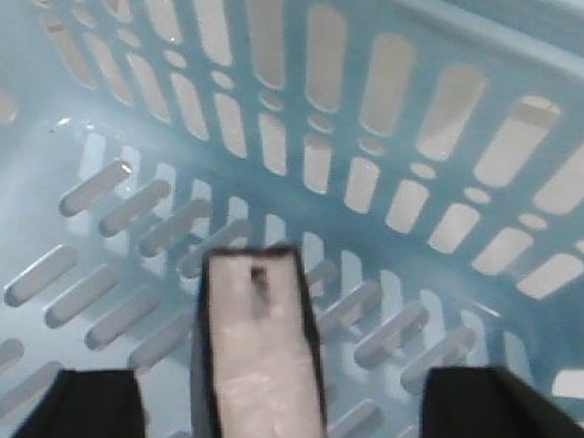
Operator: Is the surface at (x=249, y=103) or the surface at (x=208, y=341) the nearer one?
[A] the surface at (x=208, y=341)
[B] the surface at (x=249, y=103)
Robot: A
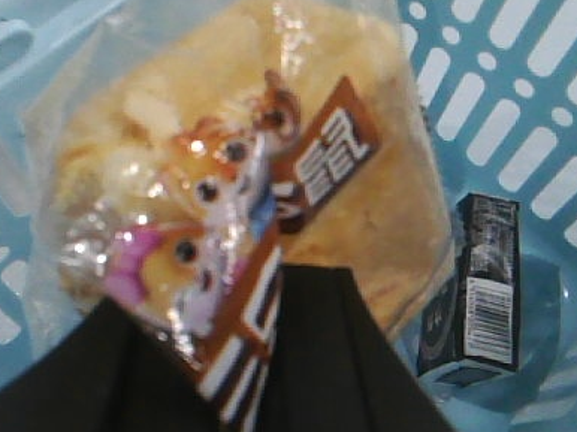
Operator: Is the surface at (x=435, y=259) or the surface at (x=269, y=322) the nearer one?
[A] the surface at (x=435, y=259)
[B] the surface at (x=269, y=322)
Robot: B
